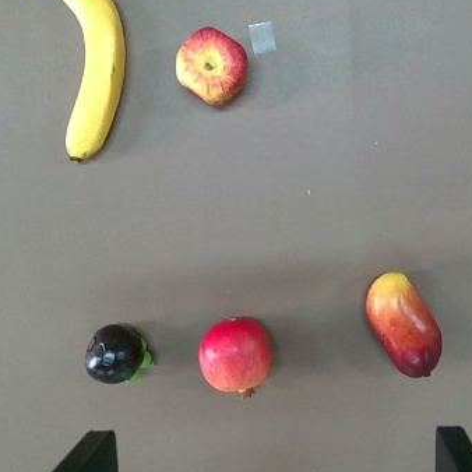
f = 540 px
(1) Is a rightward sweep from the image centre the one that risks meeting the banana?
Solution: No
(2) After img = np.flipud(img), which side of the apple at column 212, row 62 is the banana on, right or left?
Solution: Left
